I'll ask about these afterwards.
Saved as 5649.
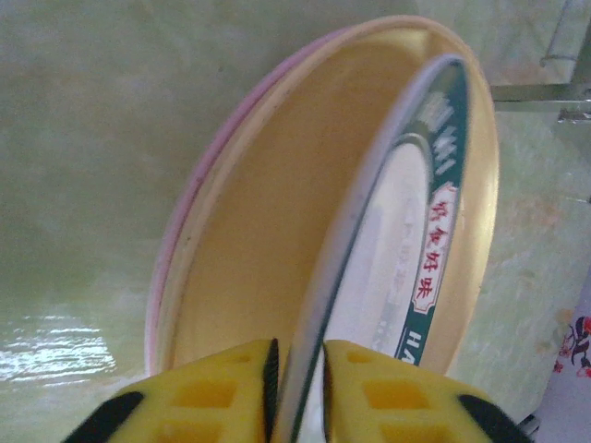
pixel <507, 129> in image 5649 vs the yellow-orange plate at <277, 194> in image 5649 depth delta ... 12.6 cm
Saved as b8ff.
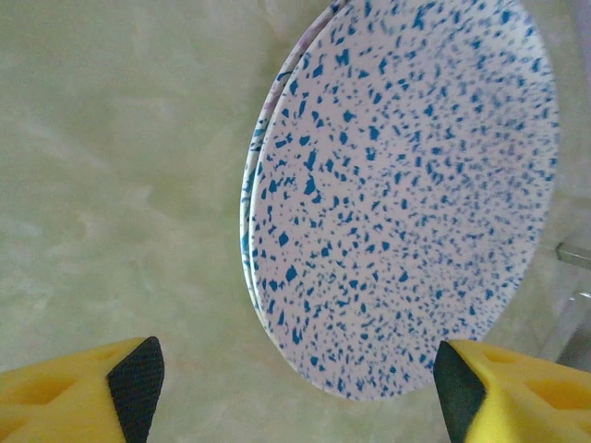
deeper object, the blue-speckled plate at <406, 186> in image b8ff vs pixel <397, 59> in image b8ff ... the blue-speckled plate at <406, 186> in image b8ff
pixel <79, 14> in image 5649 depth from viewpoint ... 8.8 cm
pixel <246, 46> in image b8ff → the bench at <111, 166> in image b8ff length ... 7.5 cm
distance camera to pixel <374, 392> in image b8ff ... 22.7 cm
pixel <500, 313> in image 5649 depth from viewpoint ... 35.6 cm
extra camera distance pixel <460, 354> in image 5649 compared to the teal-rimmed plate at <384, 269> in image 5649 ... 13.4 cm
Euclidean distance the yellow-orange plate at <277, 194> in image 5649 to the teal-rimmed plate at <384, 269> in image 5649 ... 7.5 cm
